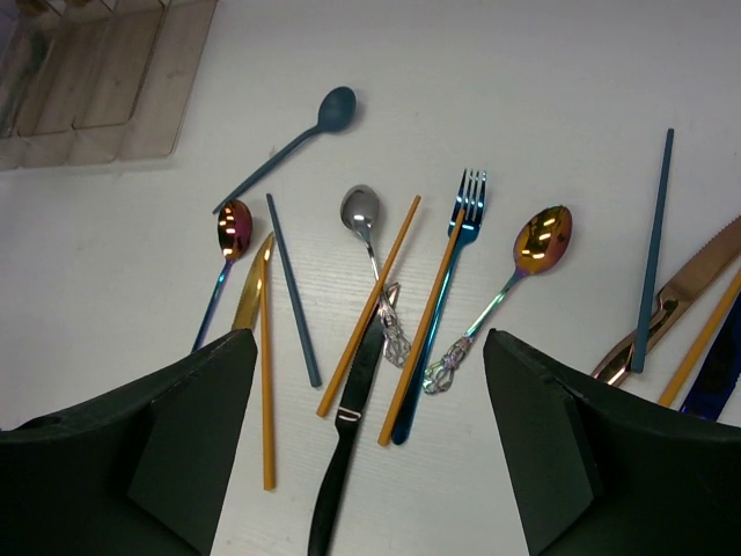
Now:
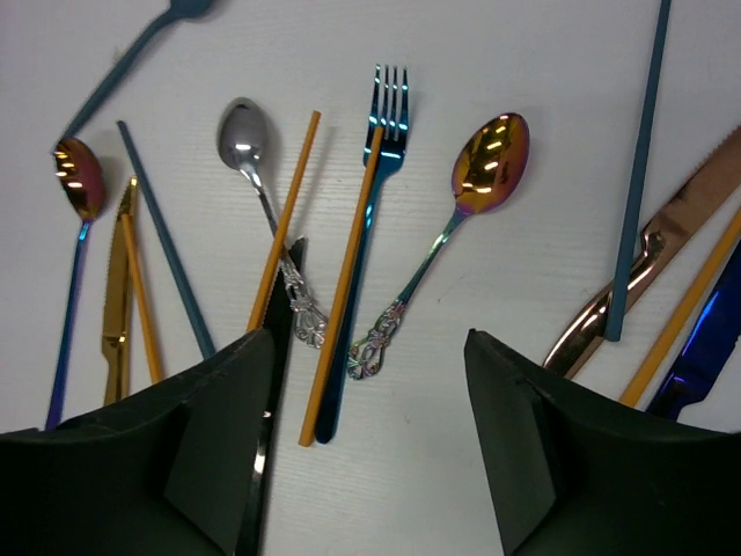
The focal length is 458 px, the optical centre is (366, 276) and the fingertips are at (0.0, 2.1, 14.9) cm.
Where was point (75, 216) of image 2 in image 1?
[223, 257]
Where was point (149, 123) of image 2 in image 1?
[290, 197]
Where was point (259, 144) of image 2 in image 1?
[372, 216]
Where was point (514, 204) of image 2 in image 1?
[560, 270]
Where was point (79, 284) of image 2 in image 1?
[215, 307]
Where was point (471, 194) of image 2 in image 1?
[528, 259]
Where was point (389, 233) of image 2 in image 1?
[464, 285]
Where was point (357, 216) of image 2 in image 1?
[440, 270]
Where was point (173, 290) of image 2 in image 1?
[290, 317]
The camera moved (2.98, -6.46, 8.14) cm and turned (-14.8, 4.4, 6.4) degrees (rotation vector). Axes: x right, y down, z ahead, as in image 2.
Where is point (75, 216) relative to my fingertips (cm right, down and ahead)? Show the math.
Same point in image 1: (223, 257)
Lens distortion: small
Corrected for the turn = (223, 257) rotated by (14.8, -4.4, -6.4) degrees = (168, 152)
Shift in x = 168 - 75 = 93 px
Pixels from centre = 168 - 366 = -198 px
Depth = (focal length * move right - pixels from centre * move ahead) / shift = (458 * 2.98 - (-198) * 8.14) / 93 = (1364.84 - (-1611.72)) / 93 = 2976.56 / 93 = 32.0 cm
Right of the camera ≈ -20.6 cm
Down from the camera ≈ -4.3 cm
Offset = (right, down, depth) - fingertips = (-20.6, -4.3, 32.0) - (0.0, 2.1, 14.9) = (-20.6, -6.4, 17.1) cm
Between the fingers? no
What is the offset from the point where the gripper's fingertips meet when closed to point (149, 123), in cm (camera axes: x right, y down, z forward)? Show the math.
Same point in image 1: (290, 197)
Lens distortion: small
Corrected for the turn = (290, 197) rotated by (14.8, -4.4, -6.4) degrees = (229, 76)
Shift in x = 229 - 149 = 80 px
Pixels from centre = 229 - 366 = -137 px
Depth = (focal length * move right - pixels from centre * move ahead) / shift = (458 * 2.98 - (-137) * 8.14) / 80 = (1364.84 - (-1115.18)) / 80 = 2480.02 / 80 = 31.0 cm
Right of the camera ≈ -14.8 cm
Down from the camera ≈ -10.5 cm
Offset = (right, down, depth) - fingertips = (-14.8, -10.5, 31.0) - (0.0, 2.1, 14.9) = (-14.8, -12.6, 16.1) cm
Between the fingers? no
